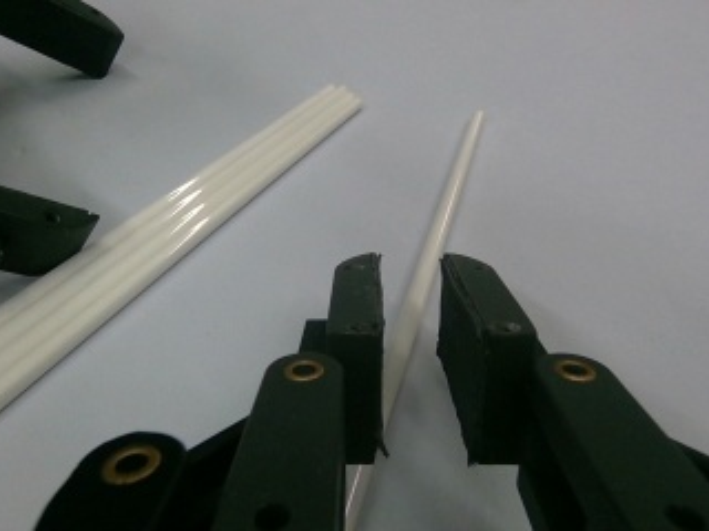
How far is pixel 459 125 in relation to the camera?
0.163m

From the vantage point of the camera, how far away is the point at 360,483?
0.102 meters

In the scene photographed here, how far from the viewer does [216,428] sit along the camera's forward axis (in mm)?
111

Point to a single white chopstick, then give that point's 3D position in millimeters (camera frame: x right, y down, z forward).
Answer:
(435, 237), at (23, -8, 136)

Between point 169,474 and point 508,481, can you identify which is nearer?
point 169,474

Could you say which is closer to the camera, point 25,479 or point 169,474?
point 169,474

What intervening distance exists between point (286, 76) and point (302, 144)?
0.146 feet

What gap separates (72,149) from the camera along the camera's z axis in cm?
17.2

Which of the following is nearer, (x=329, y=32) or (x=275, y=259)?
(x=275, y=259)

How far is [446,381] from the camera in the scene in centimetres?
11.2

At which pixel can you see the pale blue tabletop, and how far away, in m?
[676,167], 0.145 m

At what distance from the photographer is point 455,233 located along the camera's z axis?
5.39 inches

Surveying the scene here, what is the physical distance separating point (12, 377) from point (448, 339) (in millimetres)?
107

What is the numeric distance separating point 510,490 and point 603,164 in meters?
0.103

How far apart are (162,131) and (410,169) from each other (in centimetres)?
9.0

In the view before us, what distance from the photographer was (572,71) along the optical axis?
17.4cm

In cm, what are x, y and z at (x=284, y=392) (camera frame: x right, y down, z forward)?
(-0.9, 1.7, 6.4)

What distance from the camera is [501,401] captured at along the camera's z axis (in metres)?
0.072

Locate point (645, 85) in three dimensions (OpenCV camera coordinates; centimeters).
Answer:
(10.4, -6.5, 16.7)
